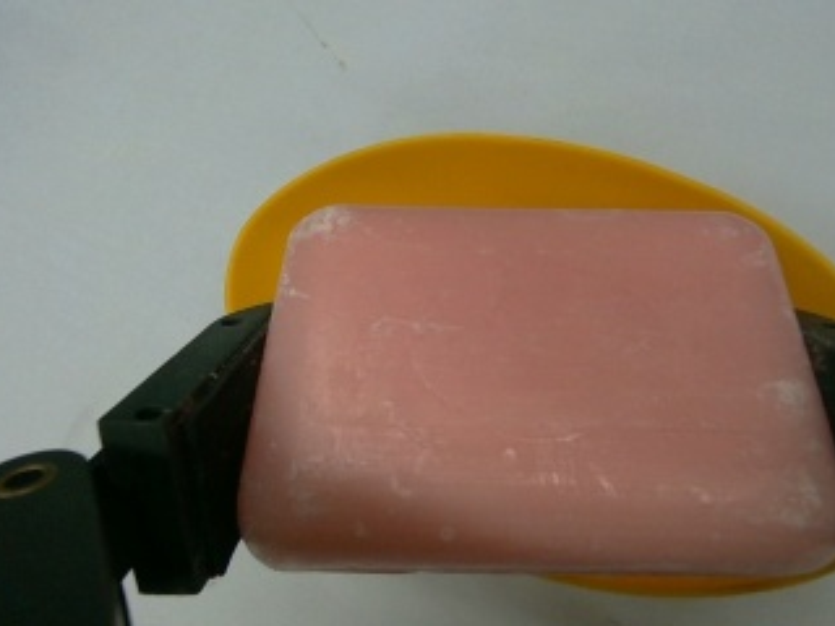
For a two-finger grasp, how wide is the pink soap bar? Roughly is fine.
5 cm
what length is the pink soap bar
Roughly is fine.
7 cm
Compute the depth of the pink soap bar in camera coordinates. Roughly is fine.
7 cm
